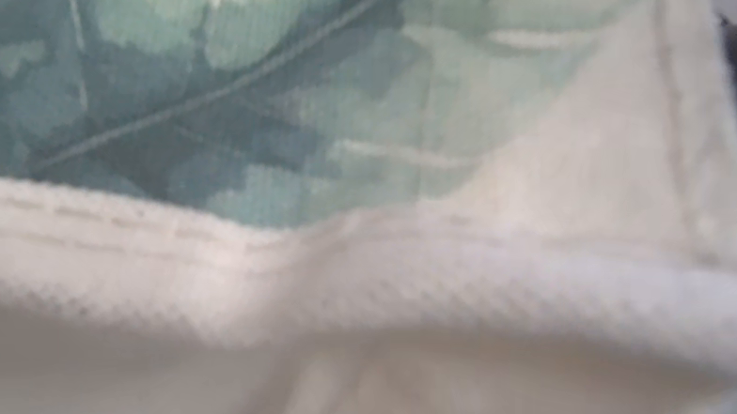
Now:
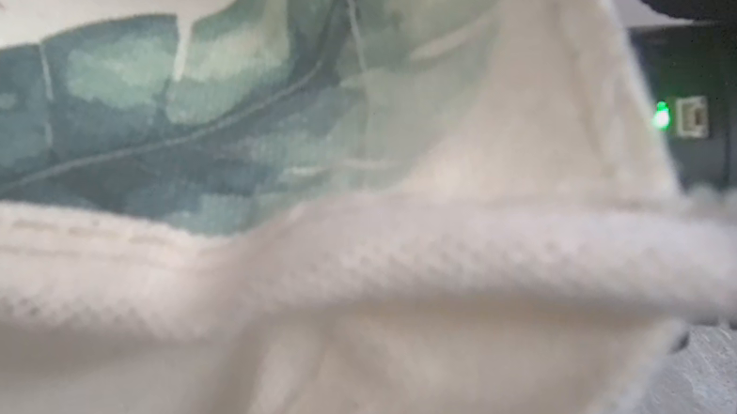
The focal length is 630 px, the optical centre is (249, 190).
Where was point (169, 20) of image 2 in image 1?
moved
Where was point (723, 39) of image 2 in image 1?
moved
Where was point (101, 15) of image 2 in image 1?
moved
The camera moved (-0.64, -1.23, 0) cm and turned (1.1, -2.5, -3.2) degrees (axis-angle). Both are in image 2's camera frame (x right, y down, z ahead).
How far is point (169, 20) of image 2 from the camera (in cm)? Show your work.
Same point in image 1: it moved, so can't triangulate
Depth by eye ≈ 8.8 cm
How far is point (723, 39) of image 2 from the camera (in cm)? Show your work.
Same point in image 1: it moved, so can't triangulate
Depth by eye ≈ 10.6 cm
